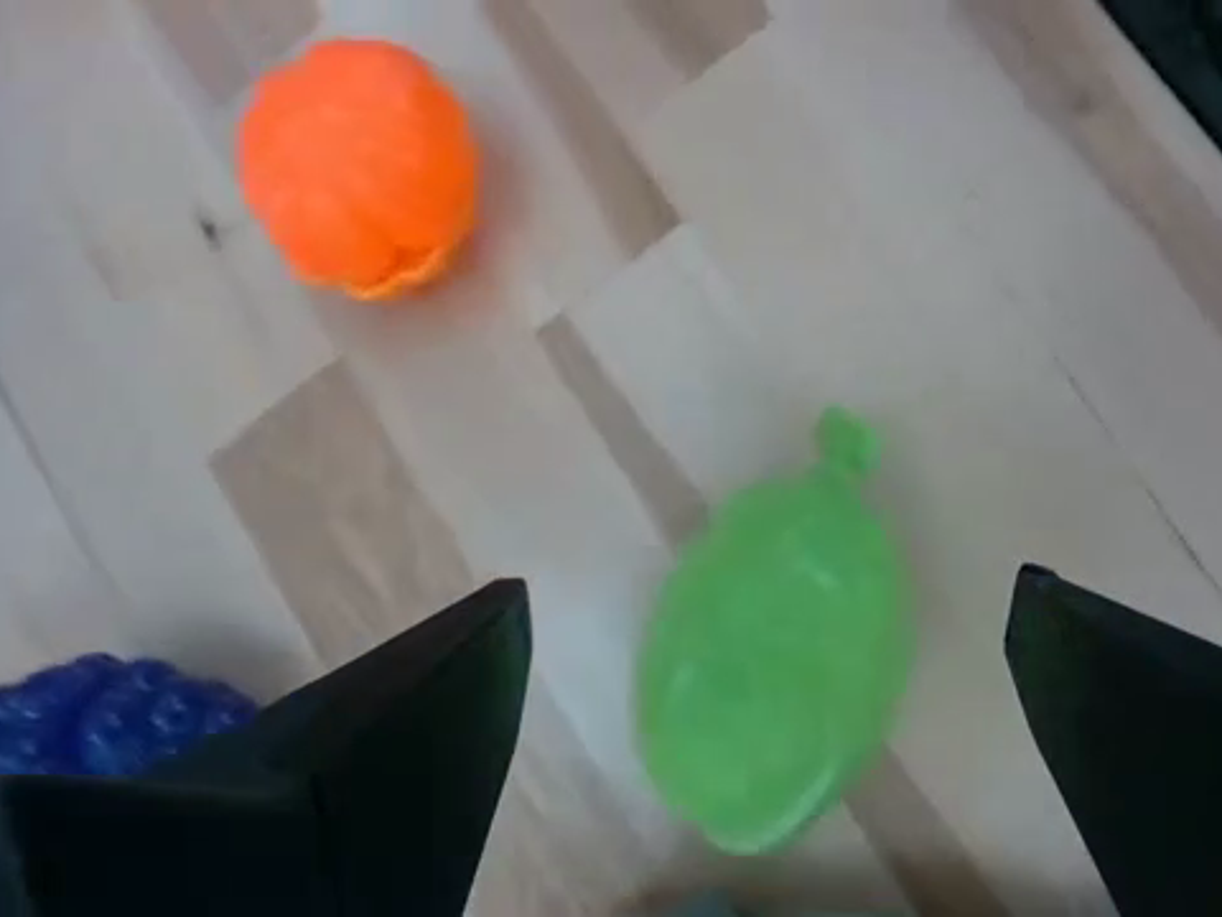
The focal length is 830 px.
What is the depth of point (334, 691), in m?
0.073
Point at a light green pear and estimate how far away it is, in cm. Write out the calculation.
Position in the image: (772, 648)
Edge pixels: (662, 797), (885, 522)
Apparent size = sqrt((885 - 662)^2 + (797 - 522)^2) = 354 px
Physical size: about 6.4 cm
Depth = focal length * physical size / apparent size = 830 * 6.4 / 354 = 15.0 cm
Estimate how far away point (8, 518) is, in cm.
22.2
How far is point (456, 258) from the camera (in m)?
0.200
